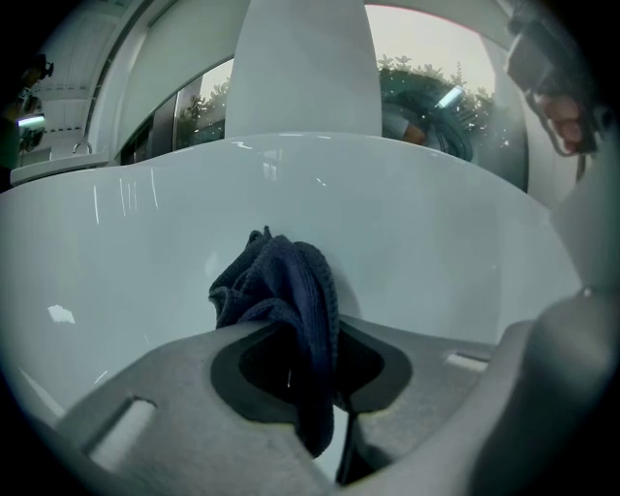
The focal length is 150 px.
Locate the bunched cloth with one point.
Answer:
[281, 281]

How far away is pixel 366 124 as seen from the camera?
0.123 metres

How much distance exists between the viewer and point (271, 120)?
0.142 metres

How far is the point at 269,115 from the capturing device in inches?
5.51

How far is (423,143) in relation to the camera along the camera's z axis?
0.852 metres

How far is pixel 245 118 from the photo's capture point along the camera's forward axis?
146mm

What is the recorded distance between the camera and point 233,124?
0.496ft
